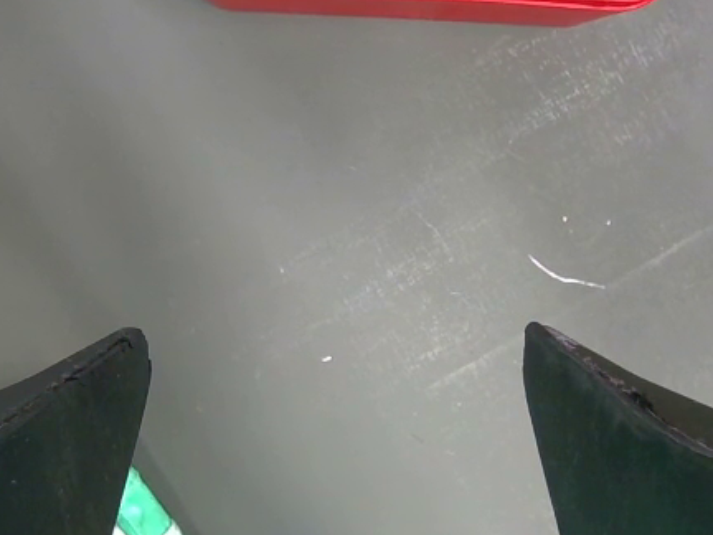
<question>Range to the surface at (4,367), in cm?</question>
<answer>30.1 cm.</answer>
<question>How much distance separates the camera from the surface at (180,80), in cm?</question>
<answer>27.8 cm.</answer>
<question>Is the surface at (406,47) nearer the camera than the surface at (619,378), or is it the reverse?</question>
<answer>The surface at (619,378).</answer>
